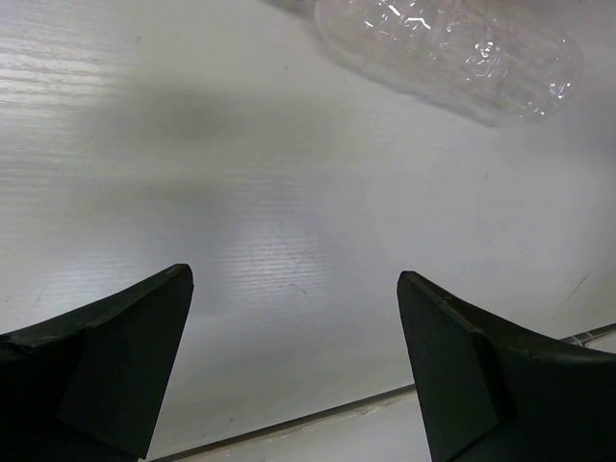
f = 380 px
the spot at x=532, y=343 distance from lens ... 8 centimetres.
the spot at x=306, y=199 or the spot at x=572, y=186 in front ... The spot at x=306, y=199.
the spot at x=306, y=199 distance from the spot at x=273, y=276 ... 6 centimetres.
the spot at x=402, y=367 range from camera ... 34 centimetres.
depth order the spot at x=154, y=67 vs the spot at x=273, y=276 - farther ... The spot at x=273, y=276.
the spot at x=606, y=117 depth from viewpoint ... 37 centimetres.
